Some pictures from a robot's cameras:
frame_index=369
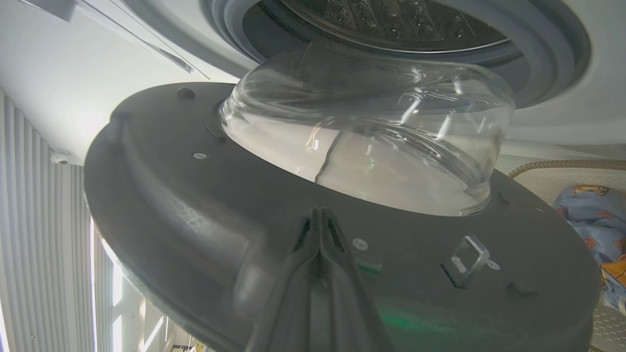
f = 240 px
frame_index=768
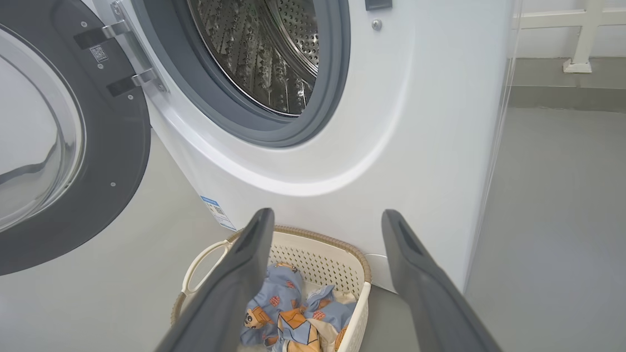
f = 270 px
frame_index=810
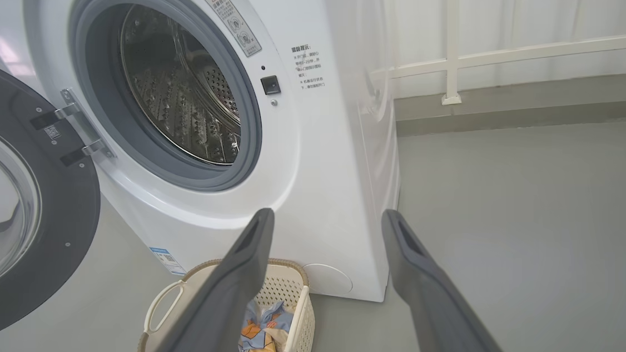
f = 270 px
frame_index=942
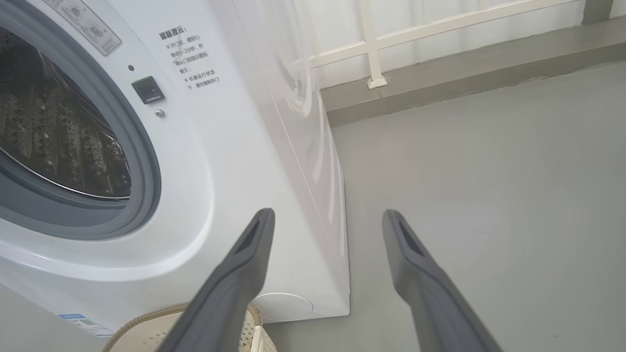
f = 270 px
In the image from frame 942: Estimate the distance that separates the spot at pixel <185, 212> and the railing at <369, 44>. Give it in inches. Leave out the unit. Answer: 38.1
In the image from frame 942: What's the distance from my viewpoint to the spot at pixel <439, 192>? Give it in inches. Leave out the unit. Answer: 26.3
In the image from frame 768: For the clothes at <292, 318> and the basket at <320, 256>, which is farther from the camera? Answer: basket
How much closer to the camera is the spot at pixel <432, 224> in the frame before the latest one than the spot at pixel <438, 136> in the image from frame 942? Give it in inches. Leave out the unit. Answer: 6.4
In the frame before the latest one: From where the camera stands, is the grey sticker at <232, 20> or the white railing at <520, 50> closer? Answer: grey sticker
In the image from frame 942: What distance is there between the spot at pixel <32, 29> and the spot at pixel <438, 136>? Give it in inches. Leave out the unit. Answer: 34.9
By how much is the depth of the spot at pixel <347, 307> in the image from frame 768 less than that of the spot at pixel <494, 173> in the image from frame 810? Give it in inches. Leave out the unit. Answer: 14.1
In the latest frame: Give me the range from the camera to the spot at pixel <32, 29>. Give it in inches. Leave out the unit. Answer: 8.9
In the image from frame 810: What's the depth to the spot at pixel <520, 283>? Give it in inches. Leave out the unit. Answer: 19.6
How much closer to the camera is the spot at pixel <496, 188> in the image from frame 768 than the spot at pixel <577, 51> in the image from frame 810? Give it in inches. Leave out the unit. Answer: 11.2
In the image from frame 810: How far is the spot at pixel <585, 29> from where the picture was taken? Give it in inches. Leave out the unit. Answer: 34.3
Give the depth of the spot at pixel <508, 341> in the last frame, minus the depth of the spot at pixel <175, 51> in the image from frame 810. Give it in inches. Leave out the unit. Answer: -13.2
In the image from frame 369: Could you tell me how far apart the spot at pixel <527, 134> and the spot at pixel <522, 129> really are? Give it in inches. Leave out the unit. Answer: 0.4
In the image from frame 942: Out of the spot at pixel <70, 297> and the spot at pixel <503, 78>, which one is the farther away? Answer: spot at pixel <503, 78>
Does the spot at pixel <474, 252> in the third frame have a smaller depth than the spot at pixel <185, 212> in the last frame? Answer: No.
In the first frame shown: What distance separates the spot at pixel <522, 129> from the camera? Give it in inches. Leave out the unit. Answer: 12.5
